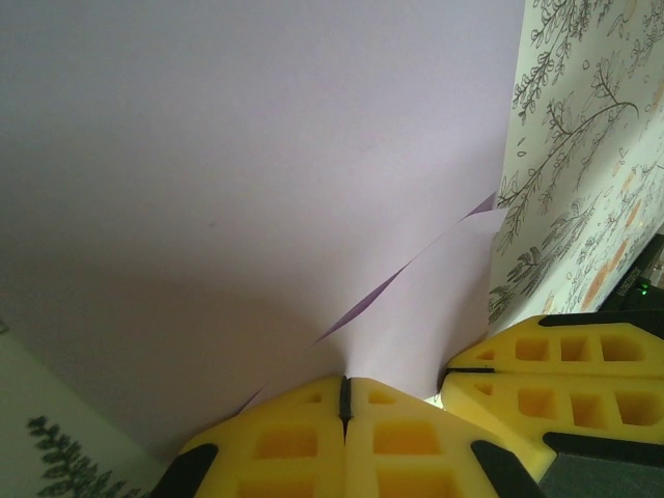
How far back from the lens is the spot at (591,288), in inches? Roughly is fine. 11 inches
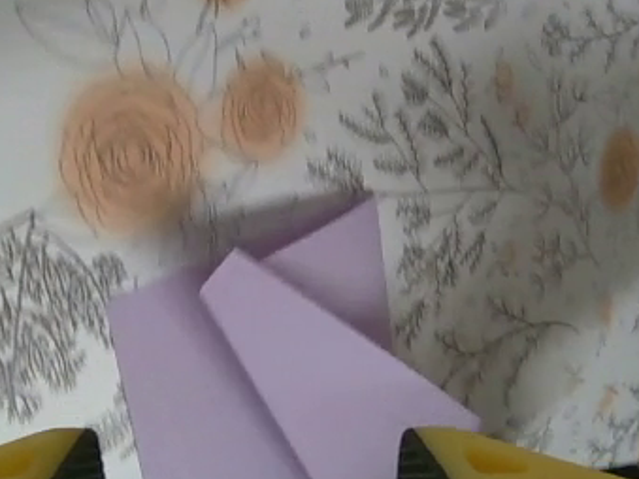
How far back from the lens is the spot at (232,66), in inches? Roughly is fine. 8 inches
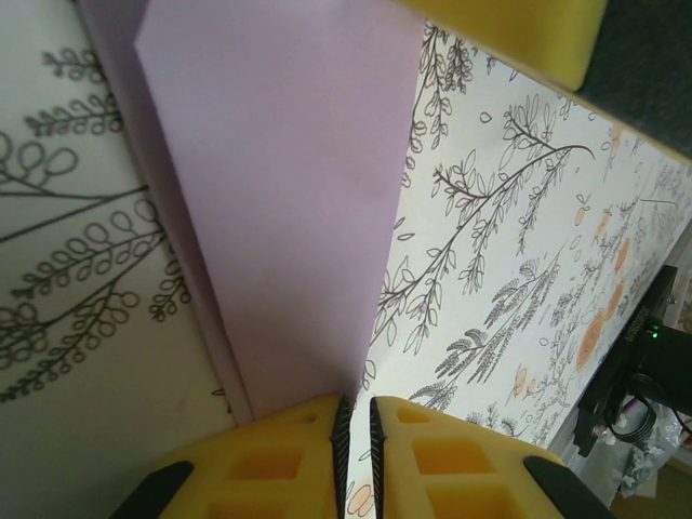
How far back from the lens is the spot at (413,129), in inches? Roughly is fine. 3 inches
